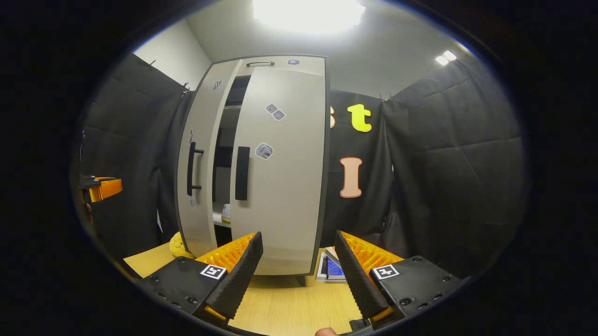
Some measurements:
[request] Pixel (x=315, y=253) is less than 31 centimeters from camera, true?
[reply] No
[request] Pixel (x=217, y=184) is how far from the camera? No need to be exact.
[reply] Approximately 69 centimeters
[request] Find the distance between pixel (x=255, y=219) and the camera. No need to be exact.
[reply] Approximately 34 centimeters
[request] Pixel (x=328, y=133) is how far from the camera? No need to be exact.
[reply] Approximately 41 centimeters
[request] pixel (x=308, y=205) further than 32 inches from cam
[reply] No
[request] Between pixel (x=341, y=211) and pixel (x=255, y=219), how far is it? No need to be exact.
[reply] Approximately 77 centimeters
